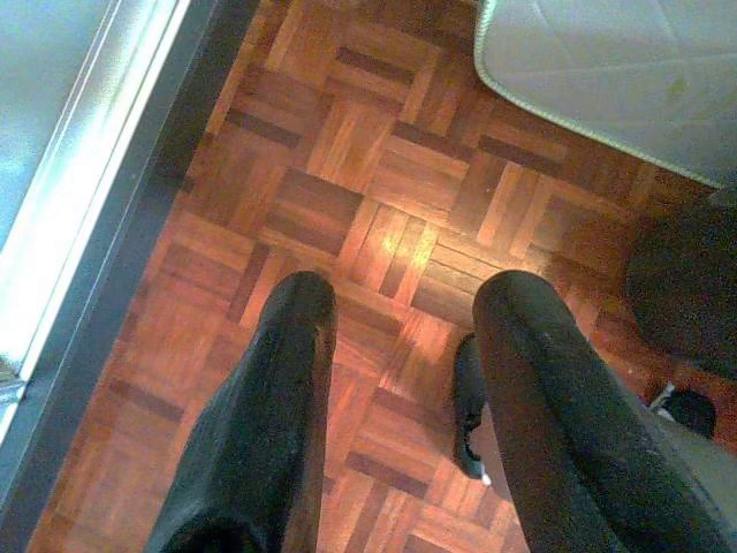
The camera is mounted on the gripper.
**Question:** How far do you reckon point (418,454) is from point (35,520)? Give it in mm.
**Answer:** Approximately 554 mm

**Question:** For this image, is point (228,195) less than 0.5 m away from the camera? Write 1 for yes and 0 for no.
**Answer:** 0

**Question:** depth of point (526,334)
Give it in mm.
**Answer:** Approximately 77 mm

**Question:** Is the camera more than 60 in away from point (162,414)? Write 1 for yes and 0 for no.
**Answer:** 0

